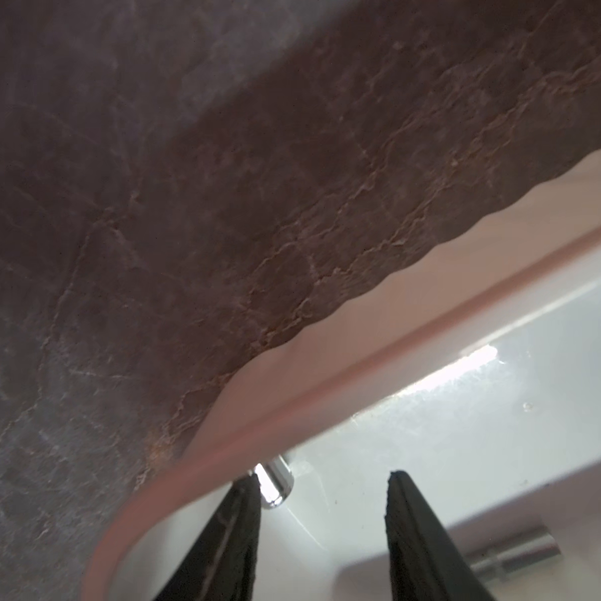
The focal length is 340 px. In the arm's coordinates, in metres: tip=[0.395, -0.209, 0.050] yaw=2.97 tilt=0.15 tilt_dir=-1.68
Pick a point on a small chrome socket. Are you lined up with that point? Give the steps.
Small chrome socket: at (276, 481)
Where the gripper would land: (323, 408)
Offset right in the image ~ -0.017 m
Offset up in the image ~ -0.020 m
Image right, in the arm's axes = (cos(yaw), sin(yaw)) = (cos(2.97), sin(2.97)) = (-0.985, 0.171)
Image up, in the arm's axes = (-sin(yaw), cos(yaw)) = (-0.171, -0.985)
Move = offset right * image right + offset up * image up = -0.017 * (-0.985, 0.171) + (-0.020) * (-0.171, -0.985) = (0.020, 0.017) m
New position = tip + move = (0.395, -0.209) + (0.020, 0.017) = (0.415, -0.192) m
Length of the move = sqrt(0.020**2 + 0.017**2) = 0.026 m
Lined up (within 0.02 m)? 0.026 >= 0.02, so no
